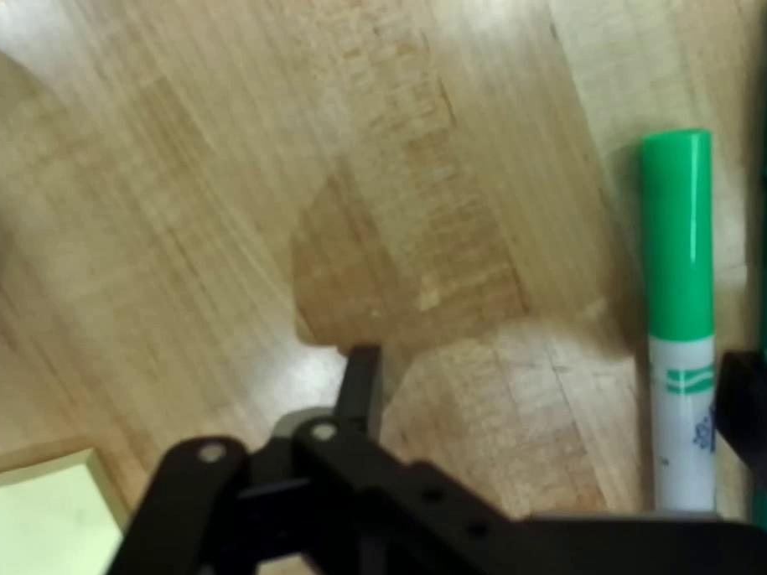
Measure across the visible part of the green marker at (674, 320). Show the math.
Real size ~ 1.4 cm
Endpoints: (648, 321), (713, 320)
Size in the image = sqrt((713 - 648)**2 + (321 - 320)**2) = 65 px
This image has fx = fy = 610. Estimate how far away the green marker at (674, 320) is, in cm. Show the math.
Distance from the camera = focal length * real size / size in the image = 610 * 1.4 / 65 = 13.1 cm
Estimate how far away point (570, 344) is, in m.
0.155
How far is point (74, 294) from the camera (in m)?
0.149
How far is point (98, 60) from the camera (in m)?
0.133
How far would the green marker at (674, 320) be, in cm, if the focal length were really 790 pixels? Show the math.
Distance from the camera = focal length * real size / size in the image = 790 * 1.4 / 65 = 17.0 cm
